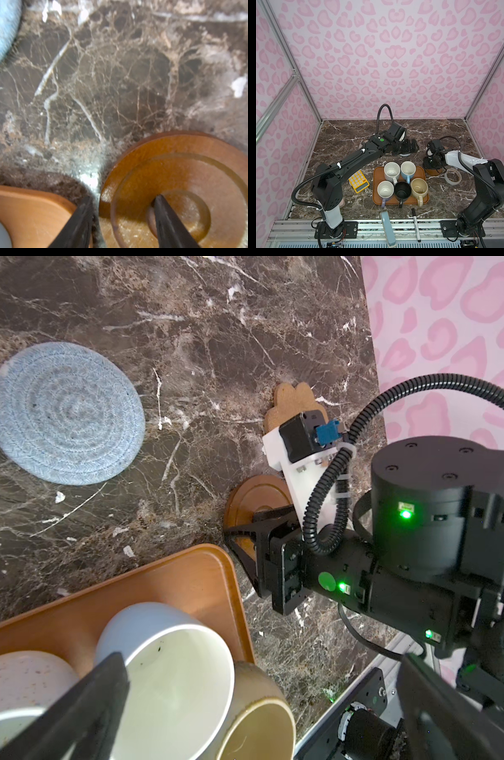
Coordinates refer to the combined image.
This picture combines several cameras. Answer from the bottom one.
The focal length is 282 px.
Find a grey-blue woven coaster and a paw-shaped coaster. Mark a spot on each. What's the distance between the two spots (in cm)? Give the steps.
Grey-blue woven coaster: at (67, 412), depth ≈ 22.7 cm
Paw-shaped coaster: at (287, 400), depth ≈ 36.7 cm
Gap across the image ≈ 20.0 cm
Depth gap = 36.7 − 22.7 = 14.0 cm
Straight-line distance = √(gap across the image² + depth gap²) = √(20.0² + 14.0²) = 24.4 cm
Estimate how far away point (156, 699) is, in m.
0.223
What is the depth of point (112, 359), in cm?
25.2
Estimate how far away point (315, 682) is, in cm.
39.7
